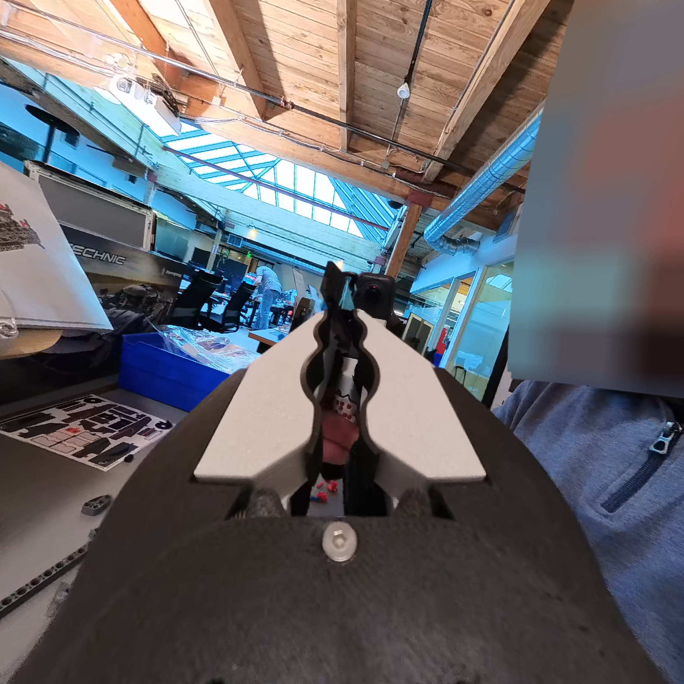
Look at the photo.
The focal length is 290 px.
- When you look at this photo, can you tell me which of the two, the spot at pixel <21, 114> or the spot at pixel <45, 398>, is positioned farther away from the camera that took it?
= spot at pixel <21, 114>
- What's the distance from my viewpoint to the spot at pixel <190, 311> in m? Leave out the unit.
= 2.549
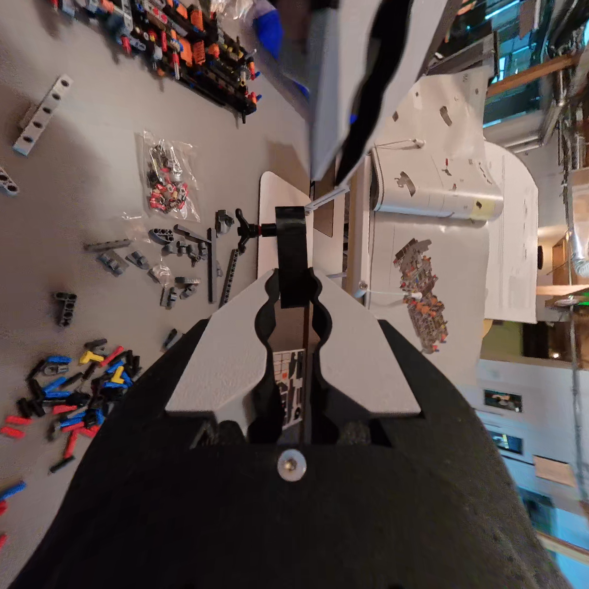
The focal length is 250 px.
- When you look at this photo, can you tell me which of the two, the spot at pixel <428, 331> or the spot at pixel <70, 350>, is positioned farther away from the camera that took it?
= spot at pixel <428, 331>
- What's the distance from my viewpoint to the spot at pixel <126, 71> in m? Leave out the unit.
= 0.264
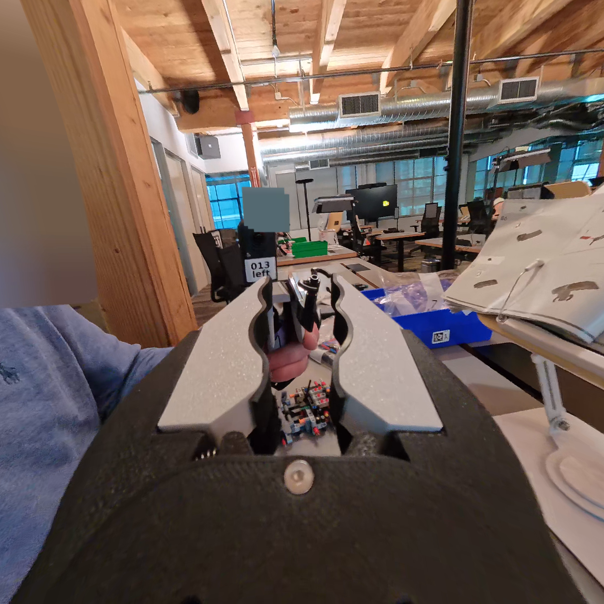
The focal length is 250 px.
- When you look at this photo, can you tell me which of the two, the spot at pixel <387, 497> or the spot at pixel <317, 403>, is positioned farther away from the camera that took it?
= spot at pixel <317, 403>
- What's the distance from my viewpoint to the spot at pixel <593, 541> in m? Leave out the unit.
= 0.239
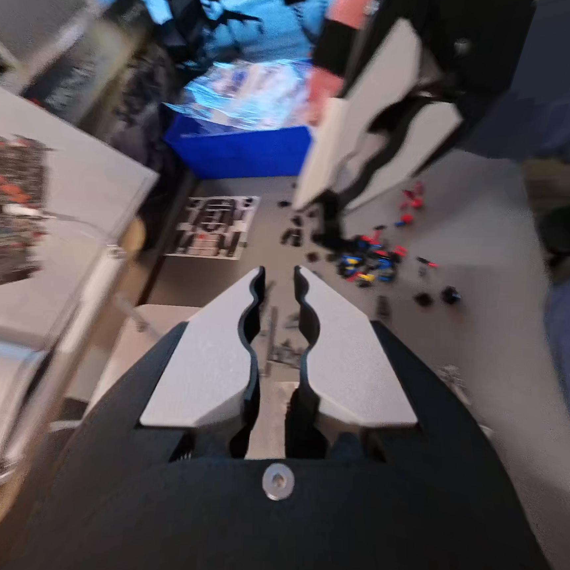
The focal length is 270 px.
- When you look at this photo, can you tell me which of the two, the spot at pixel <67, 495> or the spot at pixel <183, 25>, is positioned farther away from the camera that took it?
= spot at pixel <183, 25>
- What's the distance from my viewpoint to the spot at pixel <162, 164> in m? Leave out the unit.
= 0.550
